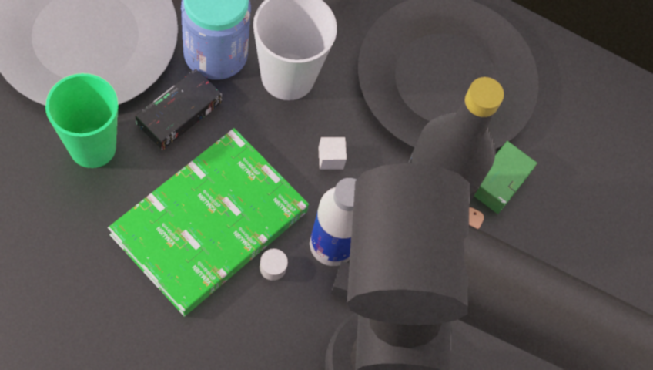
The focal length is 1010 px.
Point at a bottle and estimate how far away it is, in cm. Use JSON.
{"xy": [334, 224], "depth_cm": 101.1}
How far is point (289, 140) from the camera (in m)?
1.167
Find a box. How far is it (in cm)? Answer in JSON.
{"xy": [179, 109], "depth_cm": 114.1}
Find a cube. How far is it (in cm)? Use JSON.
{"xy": [332, 153], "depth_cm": 113.7}
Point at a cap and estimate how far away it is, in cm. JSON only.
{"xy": [273, 264], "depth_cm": 108.5}
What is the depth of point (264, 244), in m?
1.101
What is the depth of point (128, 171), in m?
1.132
